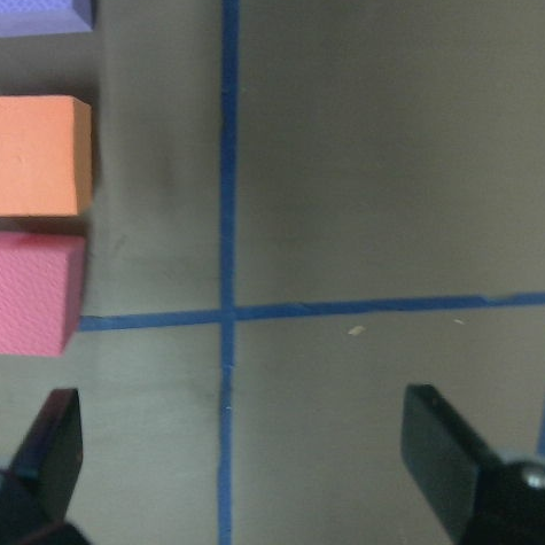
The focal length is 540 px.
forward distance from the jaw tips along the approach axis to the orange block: 115 mm
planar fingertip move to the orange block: left 101 mm, up 74 mm
